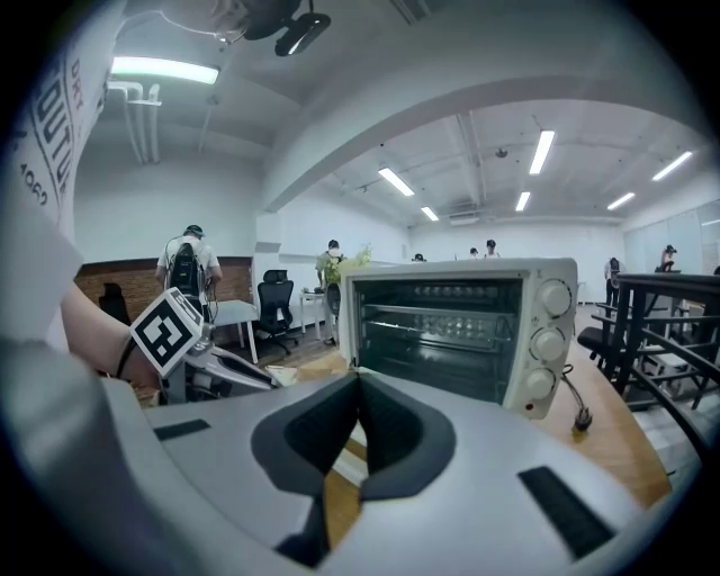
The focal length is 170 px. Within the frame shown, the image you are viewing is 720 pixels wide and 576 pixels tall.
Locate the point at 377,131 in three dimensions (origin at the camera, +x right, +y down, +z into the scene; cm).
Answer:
(10.6, -122.1, 103.2)

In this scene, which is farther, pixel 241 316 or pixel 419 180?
pixel 419 180

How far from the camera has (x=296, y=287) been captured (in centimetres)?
297.4

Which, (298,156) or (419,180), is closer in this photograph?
(298,156)

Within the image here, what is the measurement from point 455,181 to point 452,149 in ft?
4.16

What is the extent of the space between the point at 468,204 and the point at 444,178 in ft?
5.36

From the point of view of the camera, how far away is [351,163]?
9.208 feet

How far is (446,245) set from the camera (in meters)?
5.08

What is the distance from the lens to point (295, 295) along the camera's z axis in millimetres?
2949

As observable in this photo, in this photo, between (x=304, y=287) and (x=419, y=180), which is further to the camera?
(x=419, y=180)

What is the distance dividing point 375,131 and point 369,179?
2.56m

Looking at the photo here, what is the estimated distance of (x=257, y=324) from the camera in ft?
6.47

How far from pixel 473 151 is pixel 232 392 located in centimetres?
422.5

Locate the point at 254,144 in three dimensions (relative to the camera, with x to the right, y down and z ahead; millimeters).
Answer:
(-1654, -2186, 1841)

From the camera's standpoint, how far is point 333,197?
342.9 cm

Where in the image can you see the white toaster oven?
(461, 327)

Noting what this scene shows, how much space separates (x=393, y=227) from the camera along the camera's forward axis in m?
5.06

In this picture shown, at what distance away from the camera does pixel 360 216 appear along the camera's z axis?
13.271ft
